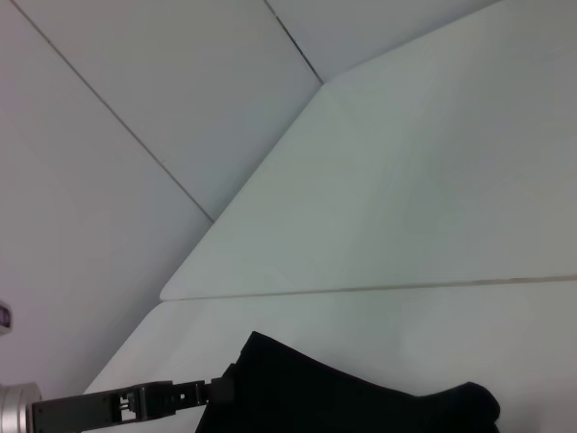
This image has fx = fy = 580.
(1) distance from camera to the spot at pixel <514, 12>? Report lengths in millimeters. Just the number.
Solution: 851
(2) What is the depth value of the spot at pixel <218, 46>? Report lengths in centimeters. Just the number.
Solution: 105.1
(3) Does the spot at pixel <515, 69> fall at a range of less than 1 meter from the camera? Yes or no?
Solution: Yes
